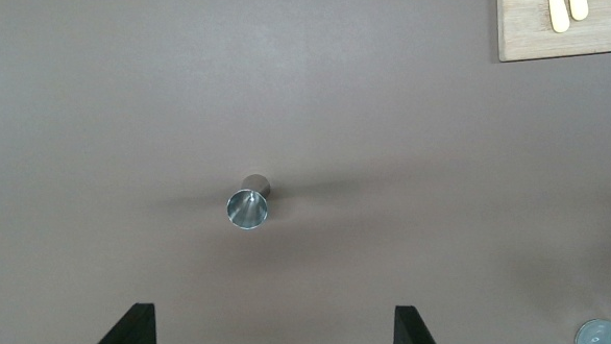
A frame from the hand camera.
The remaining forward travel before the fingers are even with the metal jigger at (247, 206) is 31.9 cm.
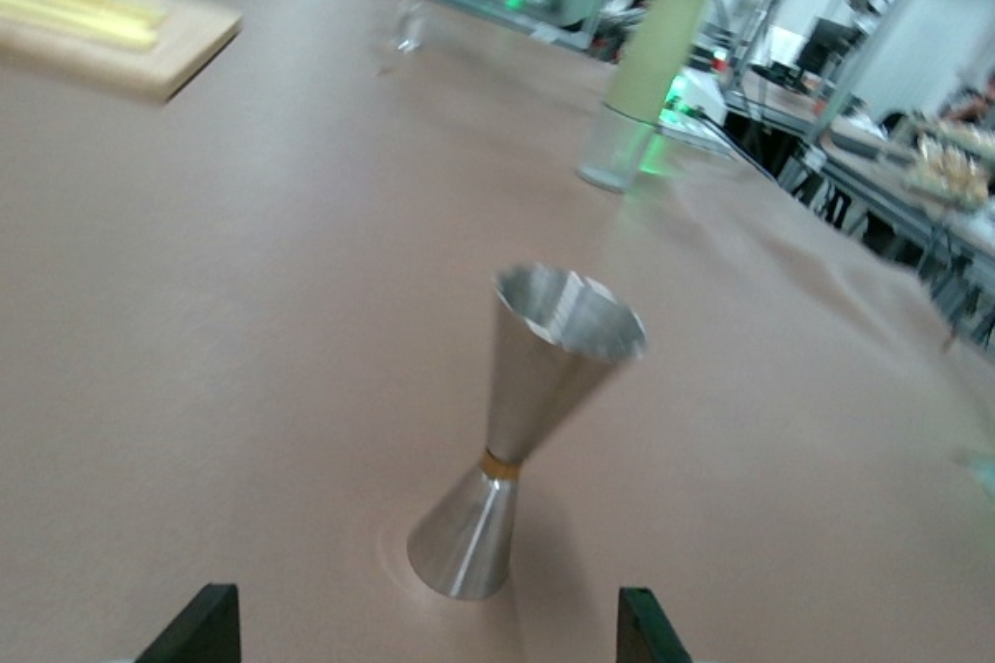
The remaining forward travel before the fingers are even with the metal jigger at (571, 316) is 4.0 cm.
